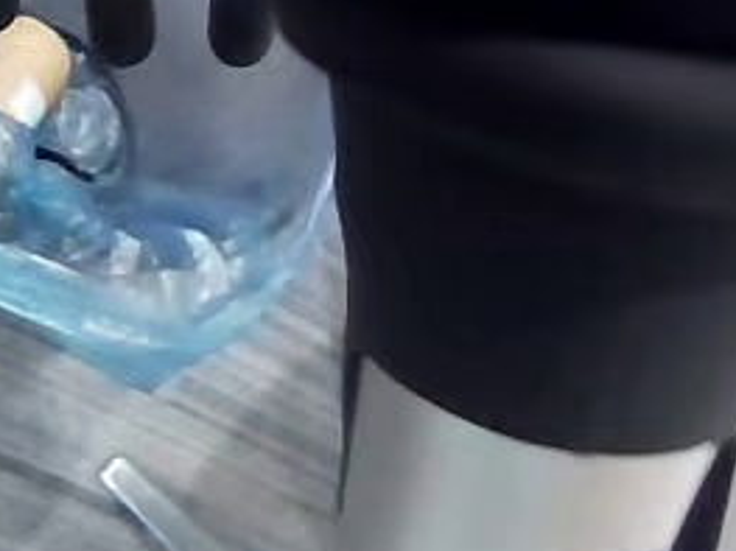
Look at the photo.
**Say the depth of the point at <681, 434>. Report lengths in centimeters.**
7.7 centimeters.

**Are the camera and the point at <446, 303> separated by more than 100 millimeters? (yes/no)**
No.

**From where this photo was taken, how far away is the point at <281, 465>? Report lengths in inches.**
27.9 inches.

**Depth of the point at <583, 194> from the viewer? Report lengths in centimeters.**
5.9 centimeters.

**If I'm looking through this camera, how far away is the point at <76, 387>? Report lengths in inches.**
23.9 inches.

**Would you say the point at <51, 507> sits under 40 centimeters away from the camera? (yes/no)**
No.

